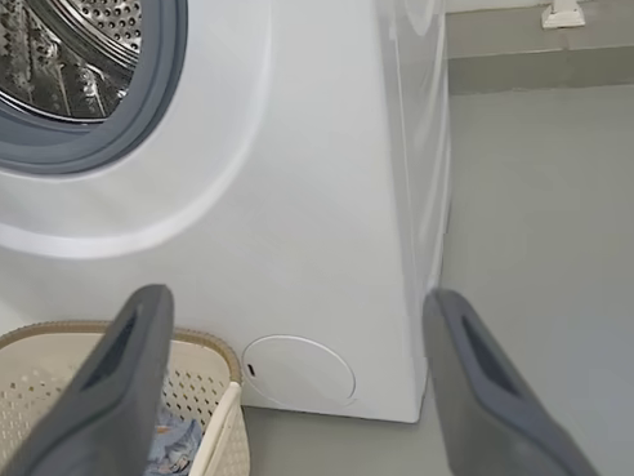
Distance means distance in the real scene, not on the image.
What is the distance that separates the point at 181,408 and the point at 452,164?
546 mm

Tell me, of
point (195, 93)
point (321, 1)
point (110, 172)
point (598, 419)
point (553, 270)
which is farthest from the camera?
point (553, 270)

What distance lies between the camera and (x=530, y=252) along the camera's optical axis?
0.77m

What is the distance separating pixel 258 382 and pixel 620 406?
319mm

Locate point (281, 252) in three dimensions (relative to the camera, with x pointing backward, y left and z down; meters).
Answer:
(-0.483, 0.027, 0.011)

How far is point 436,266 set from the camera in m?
0.69

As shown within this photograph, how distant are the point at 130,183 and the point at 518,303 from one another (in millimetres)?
431

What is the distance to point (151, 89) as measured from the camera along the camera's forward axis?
1.437 feet

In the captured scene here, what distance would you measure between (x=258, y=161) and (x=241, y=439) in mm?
234

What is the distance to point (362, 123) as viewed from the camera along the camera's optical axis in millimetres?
399

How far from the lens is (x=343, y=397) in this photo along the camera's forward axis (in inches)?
22.54

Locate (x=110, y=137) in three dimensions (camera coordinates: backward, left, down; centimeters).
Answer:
(-47.4, 15.7, -7.6)

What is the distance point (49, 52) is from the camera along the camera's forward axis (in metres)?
0.61

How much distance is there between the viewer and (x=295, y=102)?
0.40m

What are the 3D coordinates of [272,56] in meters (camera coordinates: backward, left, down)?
(-0.389, 0.027, -0.112)

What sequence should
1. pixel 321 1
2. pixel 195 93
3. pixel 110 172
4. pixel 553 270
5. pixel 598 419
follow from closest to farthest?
pixel 321 1, pixel 195 93, pixel 110 172, pixel 598 419, pixel 553 270

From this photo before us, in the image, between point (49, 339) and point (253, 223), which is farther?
point (49, 339)

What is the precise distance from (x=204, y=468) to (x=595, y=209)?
23.37 inches

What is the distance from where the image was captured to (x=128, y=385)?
0.253ft

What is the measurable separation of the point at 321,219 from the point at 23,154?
254 millimetres

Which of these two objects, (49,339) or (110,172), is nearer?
(110,172)

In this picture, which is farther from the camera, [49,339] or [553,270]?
[553,270]

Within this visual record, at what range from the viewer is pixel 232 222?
1.560 ft
